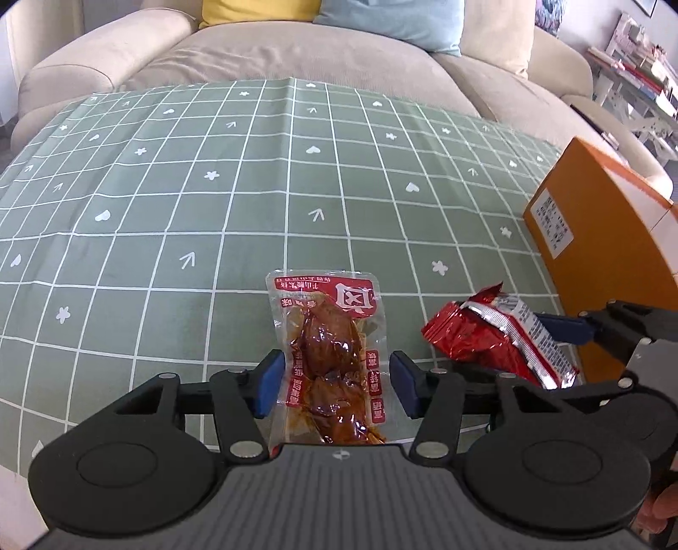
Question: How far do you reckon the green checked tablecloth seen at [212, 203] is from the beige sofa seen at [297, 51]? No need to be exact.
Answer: Around 46 centimetres

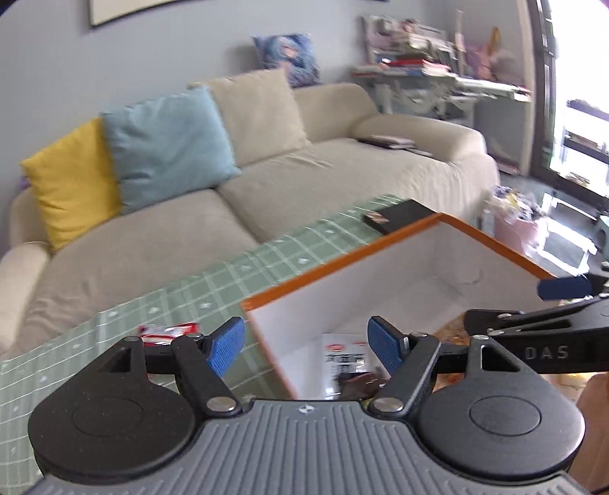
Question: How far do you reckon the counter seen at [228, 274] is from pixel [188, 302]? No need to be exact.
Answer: Around 9 centimetres

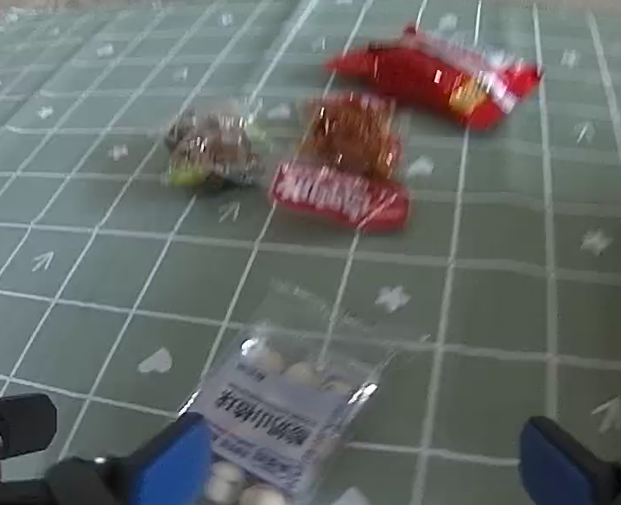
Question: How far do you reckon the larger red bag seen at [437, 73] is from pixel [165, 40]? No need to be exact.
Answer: Around 25 centimetres

